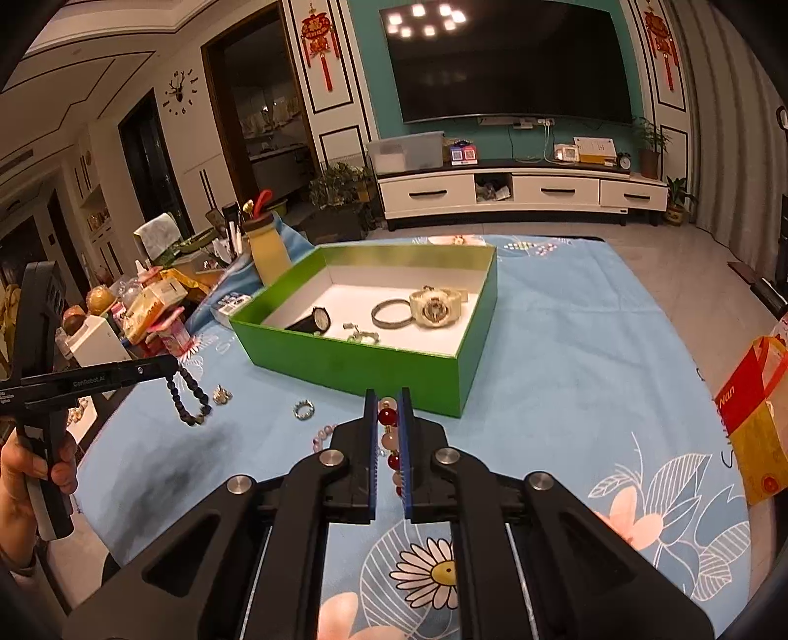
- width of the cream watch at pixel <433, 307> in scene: 6 centimetres
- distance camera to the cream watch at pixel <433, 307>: 35 centimetres
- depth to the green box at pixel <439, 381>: 23 centimetres
